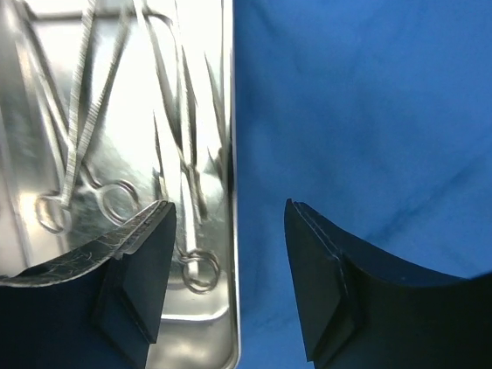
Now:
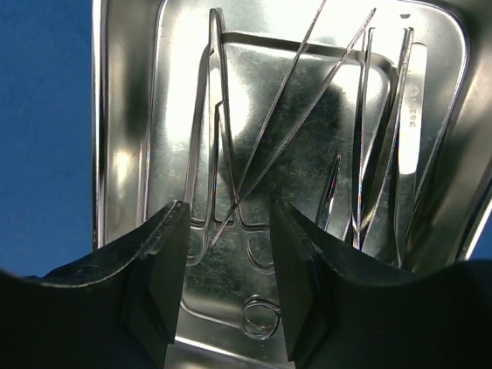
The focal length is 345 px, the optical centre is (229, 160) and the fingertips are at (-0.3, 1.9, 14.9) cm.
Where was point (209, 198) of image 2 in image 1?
[63, 169]
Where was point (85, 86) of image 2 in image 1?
out of view
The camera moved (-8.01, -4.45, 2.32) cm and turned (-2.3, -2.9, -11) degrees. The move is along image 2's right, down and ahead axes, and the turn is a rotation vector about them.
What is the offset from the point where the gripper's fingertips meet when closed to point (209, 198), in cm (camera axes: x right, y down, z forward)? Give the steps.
Same point in image 1: (63, 169)
Lens distortion: small
Without the rotation = (63, 169) rotated by (2.3, 2.9, 11) degrees = (86, 126)
Disparity in x = 86 − 209 = -123 px
Pixels from centre = 86 − 229 = -143 px
Depth = (focal length × move right − pixels from centre × move ahead) ÷ disparity = (345 × (-8.01) − (-143) × 2.32) ÷ (-123) = (-2763.45 − (-331.76)) ÷ (-123) = -2431.69 ÷ (-123) = 19.8 cm
Right of the camera = (x − centre x) × depth ÷ focal length = (209 − 229) × 19.8 ÷ 345 = -1.1 cm
Down from the camera = (y − centre y) × depth ÷ focal length = (198 − 160) × 19.8 ÷ 345 = 2.2 cm
From the fingertips = (right, down, depth) − fingertips = (-1.1, 2.2, 19.8) − (-0.3, 1.9, 14.9) = (-0.8, 0.3, 4.9) cm
Would closing now pinch that exact spot? no
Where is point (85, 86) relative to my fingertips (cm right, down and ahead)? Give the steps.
Same point in image 1: out of view, so can't triangulate
Depth by eye ≈ 19.0 cm
Right of the camera = (x − centre x) × depth ÷ focal length = (85 − 229) × 19.0 ÷ 345 = -7.9 cm
Down from the camera = (y − centre y) × depth ÷ focal length = (86 − 160) × 19.0 ÷ 345 = -4.1 cm
From the fingertips = (right, down, depth) − fingertips = (-7.9, -4.1, 19.0) − (-0.3, 1.9, 14.9) = (-7.6, -6.0, 4.1) cm
Would closing now pinch that exact spot? no
